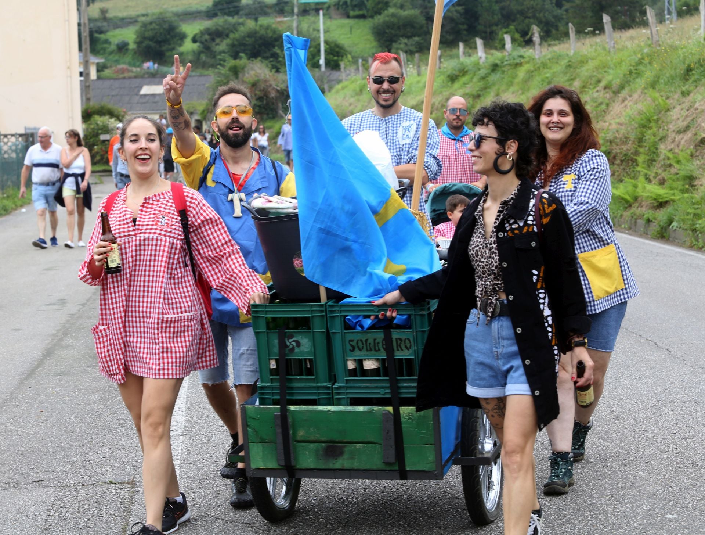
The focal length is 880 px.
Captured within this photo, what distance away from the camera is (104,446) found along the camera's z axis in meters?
5.78

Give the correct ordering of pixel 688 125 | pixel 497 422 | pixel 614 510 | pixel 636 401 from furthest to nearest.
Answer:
pixel 688 125 → pixel 636 401 → pixel 614 510 → pixel 497 422

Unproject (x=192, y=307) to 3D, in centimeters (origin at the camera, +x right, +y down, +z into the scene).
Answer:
(-79, 19, 432)

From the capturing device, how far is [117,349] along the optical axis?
4.21 metres

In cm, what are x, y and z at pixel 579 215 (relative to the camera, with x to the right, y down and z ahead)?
(122, -28, 469)

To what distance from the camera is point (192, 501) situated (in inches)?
191

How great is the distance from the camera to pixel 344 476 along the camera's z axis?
3953mm

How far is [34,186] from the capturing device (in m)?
15.6

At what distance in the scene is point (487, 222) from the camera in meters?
3.74

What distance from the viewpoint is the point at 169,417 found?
13.9ft

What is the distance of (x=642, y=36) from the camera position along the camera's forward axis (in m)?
26.0

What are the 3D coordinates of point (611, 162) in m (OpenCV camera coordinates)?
(5.74, -2.33, 19.44)

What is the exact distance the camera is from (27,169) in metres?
16.4

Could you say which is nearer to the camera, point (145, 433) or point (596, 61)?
point (145, 433)

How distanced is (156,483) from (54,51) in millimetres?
36313

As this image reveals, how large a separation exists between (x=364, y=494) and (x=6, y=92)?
35702 millimetres

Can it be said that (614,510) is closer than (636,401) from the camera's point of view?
Yes

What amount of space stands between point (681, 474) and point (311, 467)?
229 cm

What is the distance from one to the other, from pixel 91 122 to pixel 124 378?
45.9 meters

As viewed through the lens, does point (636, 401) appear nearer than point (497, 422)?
No

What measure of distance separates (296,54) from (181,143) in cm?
110

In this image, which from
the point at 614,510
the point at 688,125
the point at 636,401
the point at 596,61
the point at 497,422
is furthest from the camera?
the point at 596,61

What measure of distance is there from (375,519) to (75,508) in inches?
64.6
